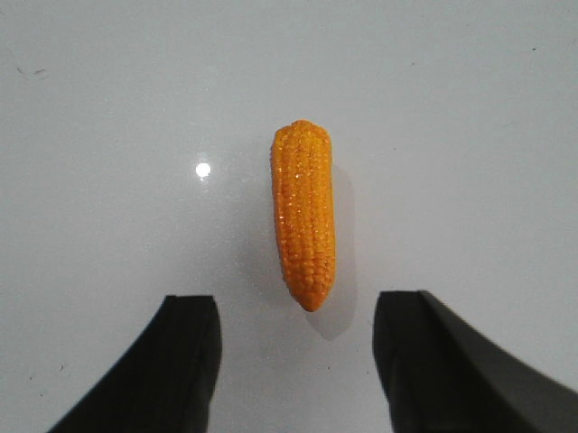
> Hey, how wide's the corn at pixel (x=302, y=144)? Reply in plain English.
The width across the corn at pixel (x=302, y=144) works out to 0.040 meters.
